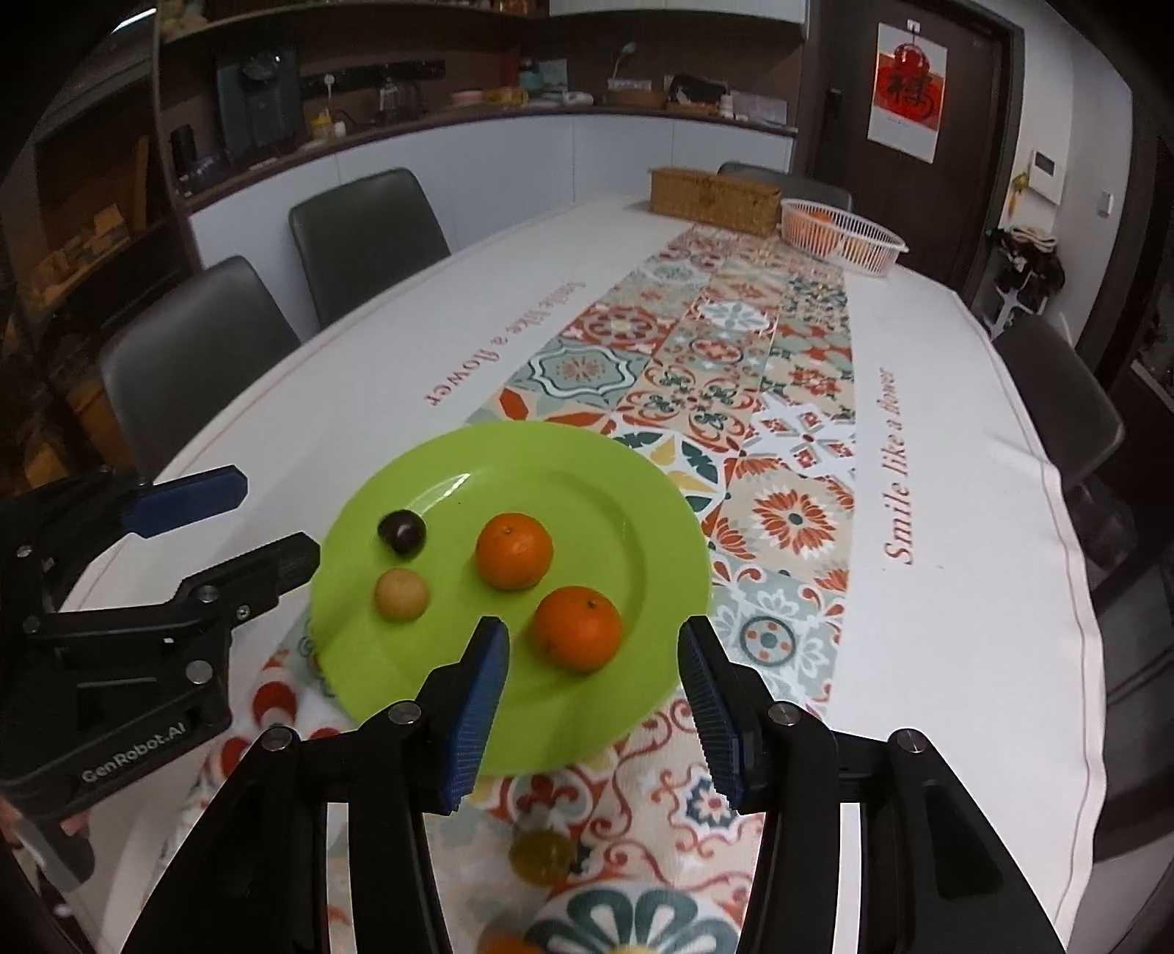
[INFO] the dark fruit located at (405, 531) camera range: 9 inches
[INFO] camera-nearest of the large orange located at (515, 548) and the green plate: The large orange
